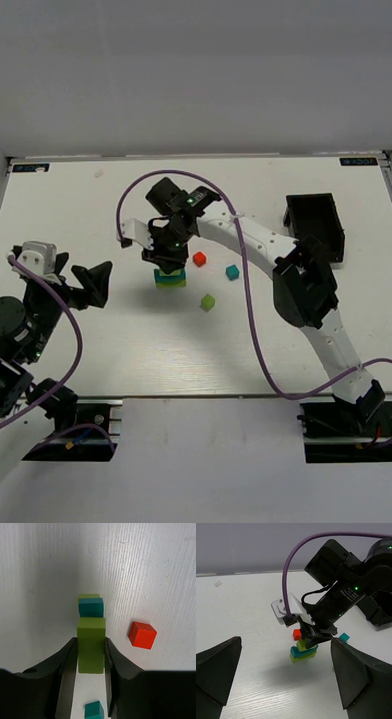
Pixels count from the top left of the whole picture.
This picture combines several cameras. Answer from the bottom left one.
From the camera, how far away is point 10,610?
0.205 meters

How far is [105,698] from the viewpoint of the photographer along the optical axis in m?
0.261

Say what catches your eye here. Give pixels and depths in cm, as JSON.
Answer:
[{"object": "lime-green block", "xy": [91, 653], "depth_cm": 14.5}, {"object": "red cube", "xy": [142, 635], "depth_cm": 19.6}]

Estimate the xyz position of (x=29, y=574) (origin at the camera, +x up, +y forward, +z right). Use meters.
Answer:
(0.055, 0.190, -0.081)

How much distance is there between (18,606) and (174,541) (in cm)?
20.4

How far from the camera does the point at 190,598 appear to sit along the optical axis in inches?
8.06

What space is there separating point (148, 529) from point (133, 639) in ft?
0.418

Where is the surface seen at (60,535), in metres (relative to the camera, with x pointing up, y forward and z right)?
(0.094, 0.177, -0.042)

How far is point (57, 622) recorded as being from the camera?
0.212 meters

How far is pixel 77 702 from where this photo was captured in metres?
0.262

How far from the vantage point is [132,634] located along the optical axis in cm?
21.0

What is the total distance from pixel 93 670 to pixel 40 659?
11.3 centimetres

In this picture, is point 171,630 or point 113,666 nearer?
point 113,666

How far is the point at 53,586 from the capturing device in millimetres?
195

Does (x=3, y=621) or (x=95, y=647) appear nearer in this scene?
(x=95, y=647)

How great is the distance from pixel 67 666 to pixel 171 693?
0.070 meters

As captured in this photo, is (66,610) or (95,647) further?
(66,610)

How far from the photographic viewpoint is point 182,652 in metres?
0.233
